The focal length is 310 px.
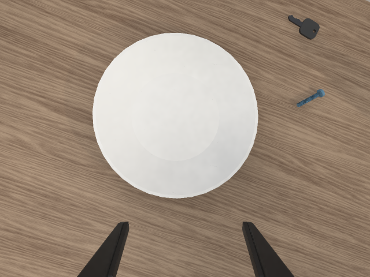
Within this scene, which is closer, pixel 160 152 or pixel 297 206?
pixel 160 152

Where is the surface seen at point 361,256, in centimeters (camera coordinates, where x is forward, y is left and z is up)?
(35.9, -20.5, -13.7)

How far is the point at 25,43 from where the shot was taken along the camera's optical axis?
1.047 ft

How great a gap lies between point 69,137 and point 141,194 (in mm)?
96

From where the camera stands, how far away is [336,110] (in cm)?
36.2

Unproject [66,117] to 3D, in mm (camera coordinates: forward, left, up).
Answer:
(322, 124, 21)

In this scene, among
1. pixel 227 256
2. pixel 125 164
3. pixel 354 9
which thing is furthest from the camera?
pixel 354 9

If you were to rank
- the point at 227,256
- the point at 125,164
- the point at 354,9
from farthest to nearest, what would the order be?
the point at 354,9
the point at 227,256
the point at 125,164

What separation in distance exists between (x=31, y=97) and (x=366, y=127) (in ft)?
1.239

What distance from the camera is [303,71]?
358mm

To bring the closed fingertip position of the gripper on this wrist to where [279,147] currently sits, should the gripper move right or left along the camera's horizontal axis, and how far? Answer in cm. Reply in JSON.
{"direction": "right", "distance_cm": 10.7}

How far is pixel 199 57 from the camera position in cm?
32.8

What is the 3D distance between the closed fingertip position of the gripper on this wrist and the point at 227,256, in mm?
225

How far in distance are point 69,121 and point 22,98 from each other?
5.2 centimetres

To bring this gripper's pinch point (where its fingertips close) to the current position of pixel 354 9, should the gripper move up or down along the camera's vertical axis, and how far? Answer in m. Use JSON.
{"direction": "up", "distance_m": 0.194}

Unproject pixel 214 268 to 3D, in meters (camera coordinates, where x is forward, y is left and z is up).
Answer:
(0.336, -0.032, -0.142)

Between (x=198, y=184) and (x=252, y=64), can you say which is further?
(x=252, y=64)

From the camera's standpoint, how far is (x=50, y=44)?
1.057 feet

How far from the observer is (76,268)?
318 millimetres

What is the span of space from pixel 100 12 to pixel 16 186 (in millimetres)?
201

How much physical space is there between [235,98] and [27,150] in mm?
223

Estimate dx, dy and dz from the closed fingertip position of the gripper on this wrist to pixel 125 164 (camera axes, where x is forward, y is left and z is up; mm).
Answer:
(172, 60, 13)

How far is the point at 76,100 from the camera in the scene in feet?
1.062

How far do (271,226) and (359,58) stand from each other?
0.225 meters

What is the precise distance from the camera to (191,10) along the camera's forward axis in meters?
0.343

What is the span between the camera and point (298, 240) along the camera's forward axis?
0.350 meters
